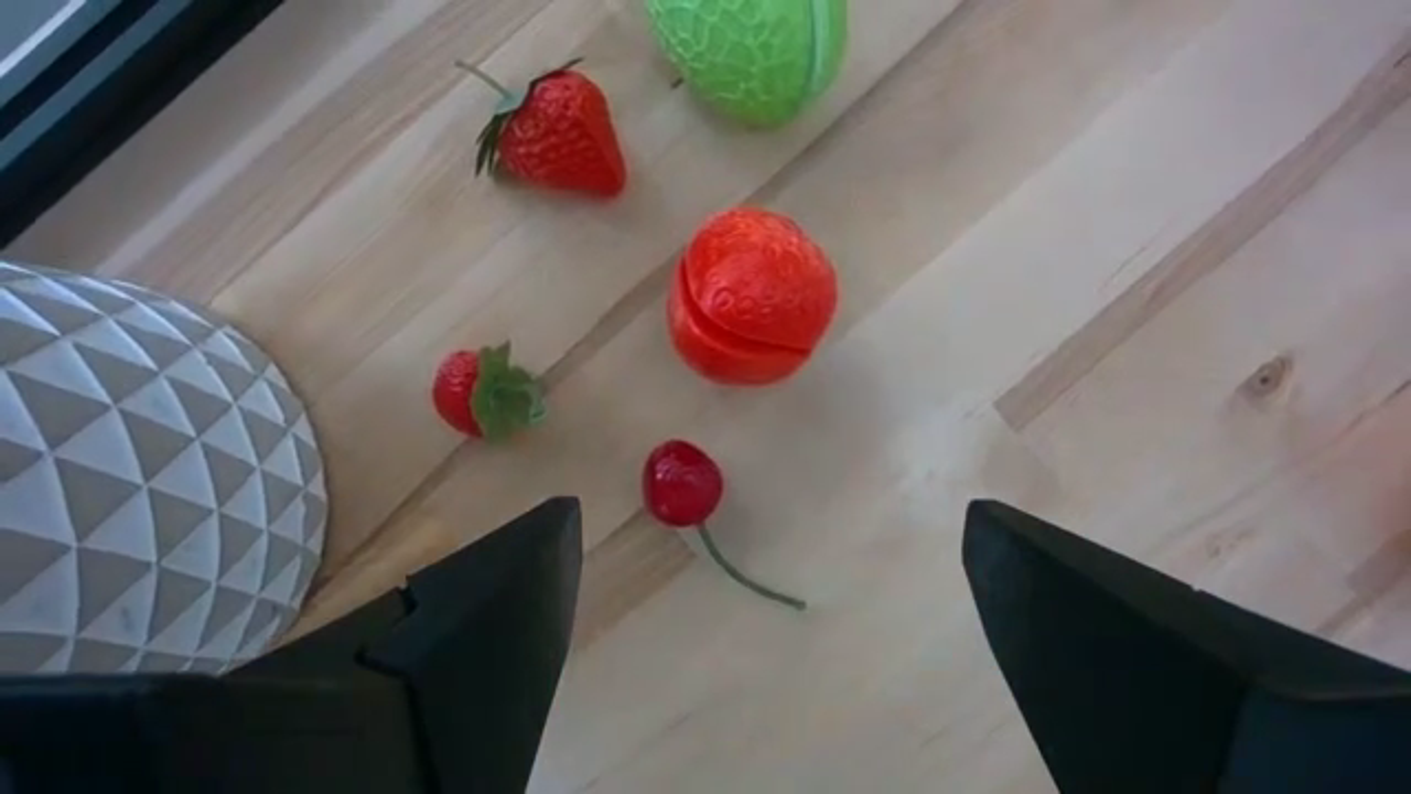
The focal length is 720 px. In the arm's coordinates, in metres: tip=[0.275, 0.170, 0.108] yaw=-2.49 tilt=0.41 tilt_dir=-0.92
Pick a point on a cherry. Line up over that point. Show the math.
Cherry: at (682, 481)
Going straight down, the gripper lands at: (747, 489)
Error right in the image ~ -0.019 m
Error up in the image ~ 0.003 m
Image right, in the arm's axes = (cos(yaw), sin(yaw)) = (cos(-2.49), sin(-2.49)) = (-0.795, -0.606)
Image up, in the arm's axes = (-sin(yaw), cos(yaw)) = (0.606, -0.795)
Move = error right * image right + error up * image up = -0.019 * (-0.795, -0.606) + 0.003 * (0.606, -0.795) = (0.017, 0.009) m
Target = tip + move = (0.275, 0.170) + (0.017, 0.009) = (0.292, 0.179) m
Distance to move = sqrt(0.017**2 + 0.009**2) = 0.019 m
Already lined up (within 0.02 m)? 0.019 < 0.02, so yes
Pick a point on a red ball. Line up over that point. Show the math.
Red ball: at (752, 294)
Going straight down, the gripper lands at: (747, 489)
Error right in the image ~ 0.000 m
Error up in the image ~ 0.049 m
Image right, in the arm's axes = (cos(yaw), sin(yaw)) = (cos(-2.49), sin(-2.49)) = (-0.795, -0.606)
Image up, in the arm's axes = (-sin(yaw), cos(yaw)) = (0.606, -0.795)
Move = error right * image right + error up * image up = 0.000 * (-0.795, -0.606) + 0.049 * (0.606, -0.795) = (0.030, -0.039) m
Target = tip + move = (0.275, 0.170) + (0.030, -0.039) = (0.305, 0.131) m
Distance to move = sqrt(0.030**2 + (-0.039)**2) = 0.049 m
Already lined up (within 0.02 m)? 0.049 >= 0.02, so no
